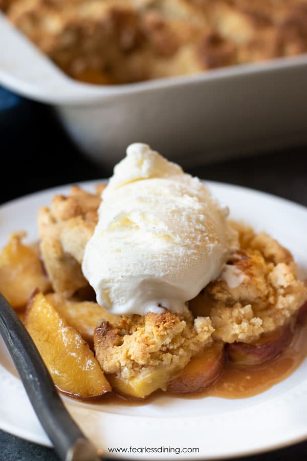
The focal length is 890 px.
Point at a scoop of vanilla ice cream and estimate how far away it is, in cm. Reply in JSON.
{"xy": [155, 237], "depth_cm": 35.3}
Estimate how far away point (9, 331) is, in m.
0.34
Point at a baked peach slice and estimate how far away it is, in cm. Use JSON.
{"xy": [64, 351], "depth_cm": 34.6}
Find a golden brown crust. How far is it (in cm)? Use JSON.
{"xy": [150, 344], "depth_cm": 33.5}
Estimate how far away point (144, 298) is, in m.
0.35
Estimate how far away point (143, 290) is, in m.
0.35
